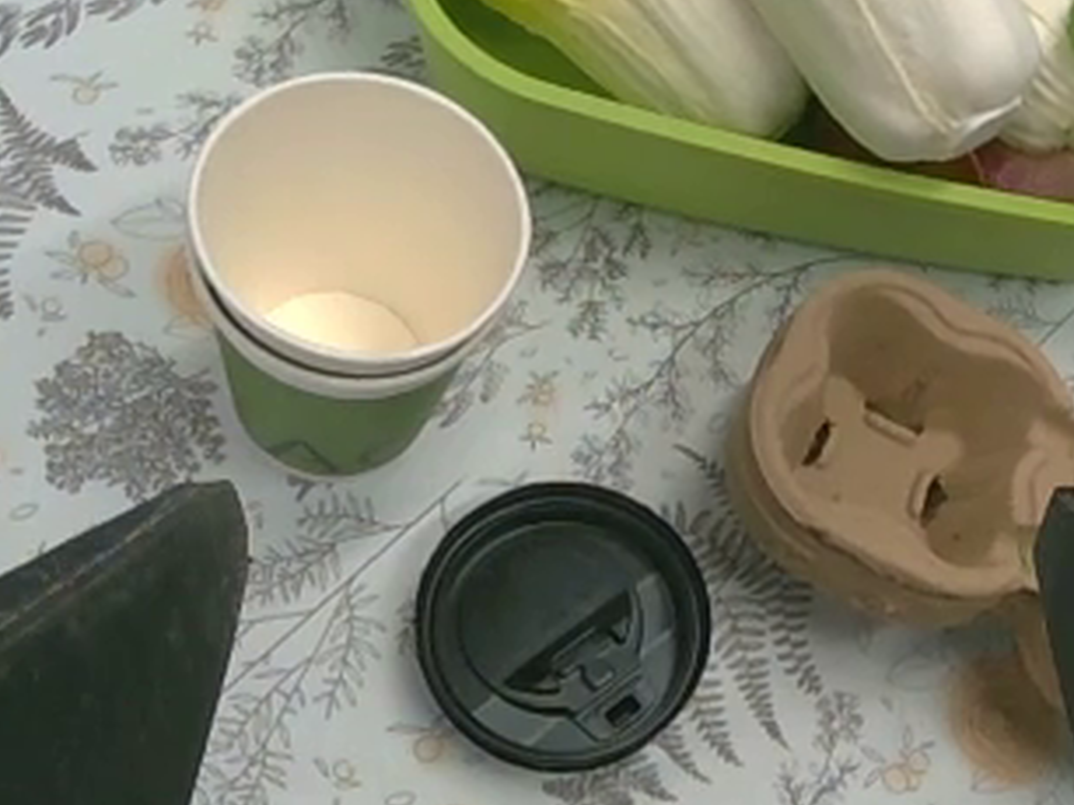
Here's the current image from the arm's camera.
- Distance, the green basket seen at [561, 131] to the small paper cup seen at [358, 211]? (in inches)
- 3.3 inches
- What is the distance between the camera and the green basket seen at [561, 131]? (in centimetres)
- 47.3 centimetres
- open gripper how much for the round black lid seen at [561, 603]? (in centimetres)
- 9.2 centimetres
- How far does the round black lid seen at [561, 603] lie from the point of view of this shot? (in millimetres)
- 444 millimetres
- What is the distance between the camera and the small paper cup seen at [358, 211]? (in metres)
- 0.422 metres
